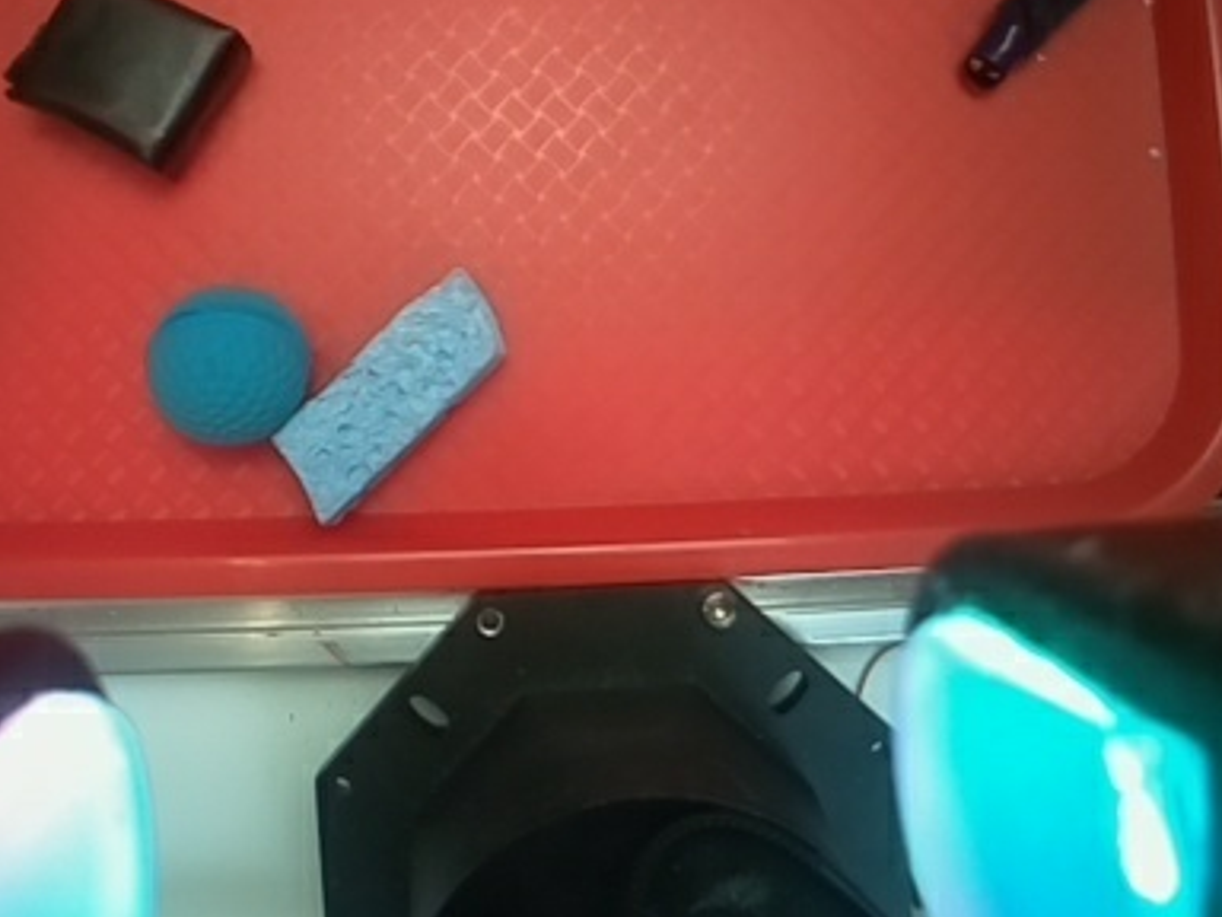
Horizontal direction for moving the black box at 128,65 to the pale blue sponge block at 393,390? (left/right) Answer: right
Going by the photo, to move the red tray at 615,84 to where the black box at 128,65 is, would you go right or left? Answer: left
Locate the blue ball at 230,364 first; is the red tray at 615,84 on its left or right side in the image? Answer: right
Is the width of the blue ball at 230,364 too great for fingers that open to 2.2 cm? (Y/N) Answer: Y
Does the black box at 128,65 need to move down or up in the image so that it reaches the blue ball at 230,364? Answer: down
